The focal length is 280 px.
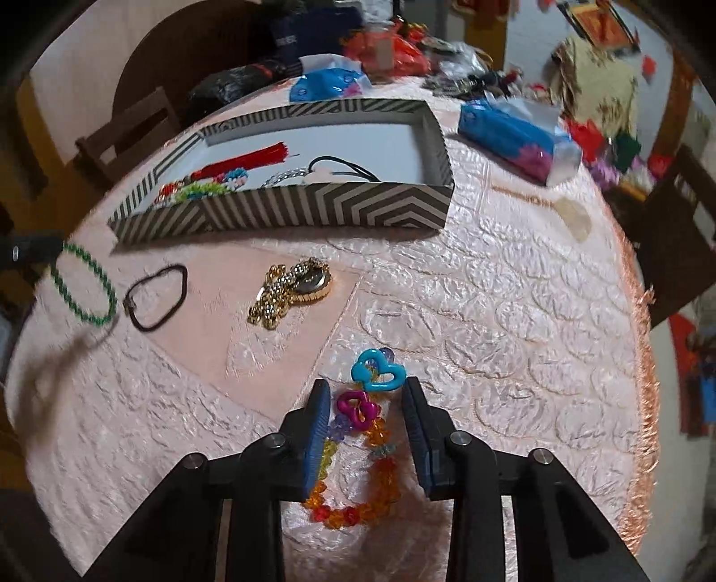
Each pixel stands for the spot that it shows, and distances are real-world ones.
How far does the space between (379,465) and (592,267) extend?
0.21 meters

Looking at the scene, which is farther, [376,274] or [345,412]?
[376,274]

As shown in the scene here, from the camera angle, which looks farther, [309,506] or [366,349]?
[366,349]

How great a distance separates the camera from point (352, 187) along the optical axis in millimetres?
156

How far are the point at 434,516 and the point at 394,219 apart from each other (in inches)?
6.82

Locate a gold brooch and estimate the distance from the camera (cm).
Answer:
(290, 291), 15.4 cm

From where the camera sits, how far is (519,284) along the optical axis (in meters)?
0.15

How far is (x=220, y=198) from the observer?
166mm

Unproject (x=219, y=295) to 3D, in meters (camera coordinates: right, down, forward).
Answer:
(-0.092, -0.014, 0.163)

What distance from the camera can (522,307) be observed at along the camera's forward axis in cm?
14.4

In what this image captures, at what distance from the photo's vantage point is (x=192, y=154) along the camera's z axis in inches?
11.63

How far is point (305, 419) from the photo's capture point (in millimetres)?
89

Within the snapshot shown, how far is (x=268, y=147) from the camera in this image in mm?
279

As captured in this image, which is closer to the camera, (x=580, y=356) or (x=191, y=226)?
(x=580, y=356)

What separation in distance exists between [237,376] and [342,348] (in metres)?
0.06

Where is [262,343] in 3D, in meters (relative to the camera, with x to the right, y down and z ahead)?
(-0.053, 0.014, 0.144)

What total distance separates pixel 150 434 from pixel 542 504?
183 mm

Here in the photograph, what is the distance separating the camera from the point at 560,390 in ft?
0.38
